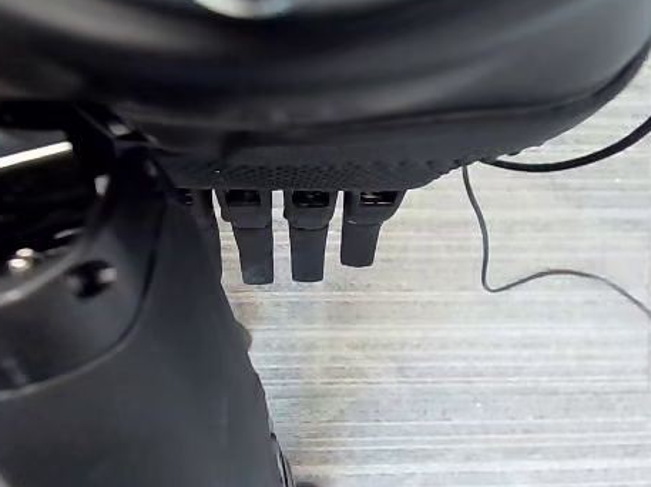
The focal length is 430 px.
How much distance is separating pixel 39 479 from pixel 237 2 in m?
0.069

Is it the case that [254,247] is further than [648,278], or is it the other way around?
[648,278]

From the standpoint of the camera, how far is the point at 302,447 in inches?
25.37

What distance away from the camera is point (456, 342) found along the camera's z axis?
0.639m

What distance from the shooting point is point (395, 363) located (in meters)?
0.638

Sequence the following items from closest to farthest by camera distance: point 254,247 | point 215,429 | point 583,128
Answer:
point 215,429 → point 254,247 → point 583,128

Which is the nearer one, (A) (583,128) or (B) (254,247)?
(B) (254,247)

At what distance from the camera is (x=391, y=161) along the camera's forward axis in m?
0.078

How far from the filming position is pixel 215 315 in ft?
0.263

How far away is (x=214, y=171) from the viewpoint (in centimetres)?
7.9

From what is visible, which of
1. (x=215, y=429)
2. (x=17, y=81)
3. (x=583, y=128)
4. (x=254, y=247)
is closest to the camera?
(x=17, y=81)

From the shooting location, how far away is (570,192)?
631 mm

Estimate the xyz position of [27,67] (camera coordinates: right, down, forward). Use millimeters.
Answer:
(-36, -21, 50)

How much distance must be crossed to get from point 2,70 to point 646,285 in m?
0.776

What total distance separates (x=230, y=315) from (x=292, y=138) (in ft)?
0.147

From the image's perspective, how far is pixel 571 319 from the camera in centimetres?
64.3

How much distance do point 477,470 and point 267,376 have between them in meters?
0.336

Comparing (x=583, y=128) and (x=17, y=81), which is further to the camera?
(x=583, y=128)

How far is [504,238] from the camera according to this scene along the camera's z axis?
2.072ft

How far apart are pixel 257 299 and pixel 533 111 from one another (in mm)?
585

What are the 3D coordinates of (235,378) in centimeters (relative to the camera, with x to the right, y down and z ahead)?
(-1.8, 2.7, 8.5)

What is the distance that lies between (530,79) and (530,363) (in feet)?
2.202

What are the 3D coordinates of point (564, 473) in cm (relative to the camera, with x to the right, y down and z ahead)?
(34.6, 33.3, 66.0)
